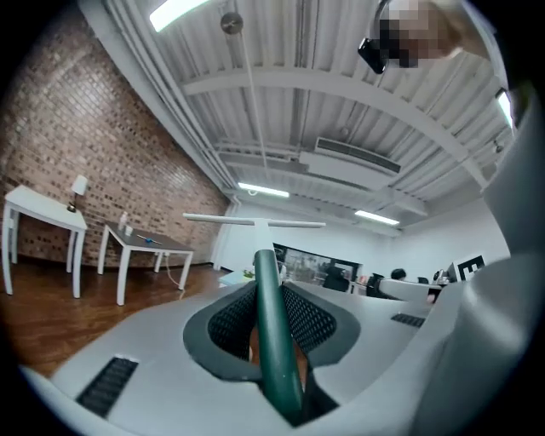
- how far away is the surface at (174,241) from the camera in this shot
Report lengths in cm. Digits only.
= 201
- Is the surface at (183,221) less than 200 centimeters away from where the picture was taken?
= no
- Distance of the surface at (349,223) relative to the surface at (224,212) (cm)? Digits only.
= 407
